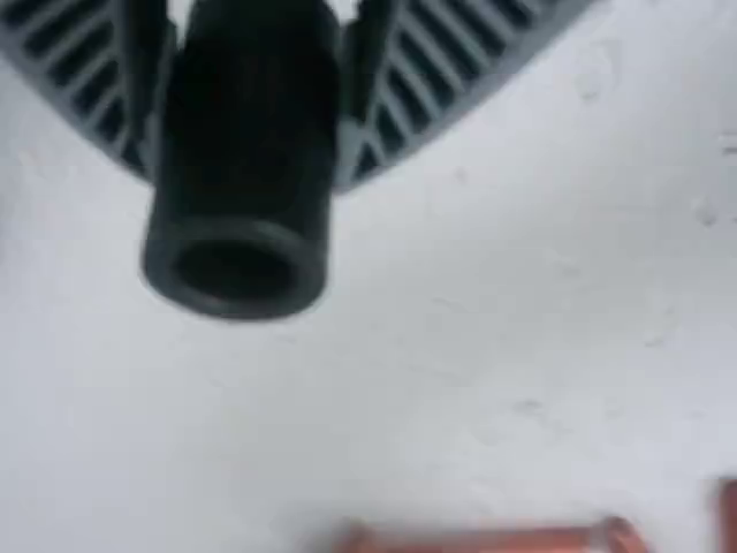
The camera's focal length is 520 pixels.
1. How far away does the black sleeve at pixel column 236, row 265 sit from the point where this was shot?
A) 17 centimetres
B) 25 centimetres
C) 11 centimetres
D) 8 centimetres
C
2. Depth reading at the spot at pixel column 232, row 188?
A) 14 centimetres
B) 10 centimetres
B
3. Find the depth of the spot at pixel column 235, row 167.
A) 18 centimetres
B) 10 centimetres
B
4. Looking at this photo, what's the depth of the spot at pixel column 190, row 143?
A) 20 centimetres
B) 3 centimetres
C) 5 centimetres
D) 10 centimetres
D
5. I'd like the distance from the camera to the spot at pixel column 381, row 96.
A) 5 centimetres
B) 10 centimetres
B
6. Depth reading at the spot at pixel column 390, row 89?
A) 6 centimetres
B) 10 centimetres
B
